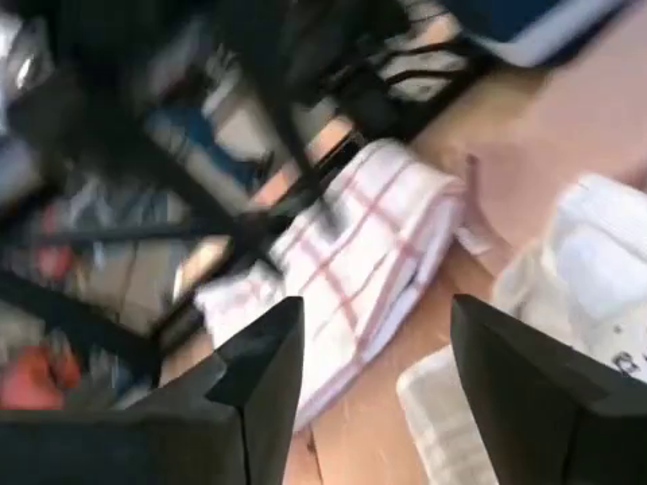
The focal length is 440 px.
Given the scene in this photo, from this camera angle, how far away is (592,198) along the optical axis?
0.220 metres

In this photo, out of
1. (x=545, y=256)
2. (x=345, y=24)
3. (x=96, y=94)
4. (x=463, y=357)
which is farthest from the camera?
(x=345, y=24)

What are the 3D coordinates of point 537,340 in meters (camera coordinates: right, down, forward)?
(0.039, 0.018, 0.077)

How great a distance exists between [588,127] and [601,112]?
0.037 feet

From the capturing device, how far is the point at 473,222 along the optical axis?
29.1 centimetres

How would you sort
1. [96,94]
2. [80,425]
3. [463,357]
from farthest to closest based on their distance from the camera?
[96,94], [463,357], [80,425]

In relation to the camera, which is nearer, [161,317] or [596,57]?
[596,57]

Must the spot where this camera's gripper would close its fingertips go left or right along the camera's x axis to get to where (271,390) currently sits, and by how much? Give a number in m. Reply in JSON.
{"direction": "left", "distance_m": 0.023}

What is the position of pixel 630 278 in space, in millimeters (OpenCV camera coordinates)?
(137, 16, 190)

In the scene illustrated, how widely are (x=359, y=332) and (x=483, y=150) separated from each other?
0.165m

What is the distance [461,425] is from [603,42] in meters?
0.261

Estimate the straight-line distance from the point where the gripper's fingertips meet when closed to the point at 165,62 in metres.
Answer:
0.112

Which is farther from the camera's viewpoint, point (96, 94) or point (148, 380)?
point (148, 380)

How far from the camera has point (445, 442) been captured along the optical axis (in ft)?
0.714

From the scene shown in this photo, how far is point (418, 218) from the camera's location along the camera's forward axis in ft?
0.938

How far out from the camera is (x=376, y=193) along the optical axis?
34.2 cm

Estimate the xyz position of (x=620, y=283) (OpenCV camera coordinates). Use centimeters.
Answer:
(13.4, 1.9, 19.2)

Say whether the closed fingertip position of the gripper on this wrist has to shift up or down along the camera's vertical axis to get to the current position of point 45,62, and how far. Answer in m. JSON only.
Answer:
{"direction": "up", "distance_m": 0.072}

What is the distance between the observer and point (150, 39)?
142 millimetres

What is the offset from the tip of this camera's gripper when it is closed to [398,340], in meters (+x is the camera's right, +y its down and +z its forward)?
(0.034, 0.044, 0.172)

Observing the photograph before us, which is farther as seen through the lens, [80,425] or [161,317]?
[161,317]

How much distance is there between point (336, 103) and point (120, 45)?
0.906 feet

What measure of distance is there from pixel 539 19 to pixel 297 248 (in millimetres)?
253

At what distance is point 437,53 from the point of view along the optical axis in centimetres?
42.7

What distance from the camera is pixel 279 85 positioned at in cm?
14.7

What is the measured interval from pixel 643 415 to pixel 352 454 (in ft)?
0.760

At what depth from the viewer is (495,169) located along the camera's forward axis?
303 millimetres
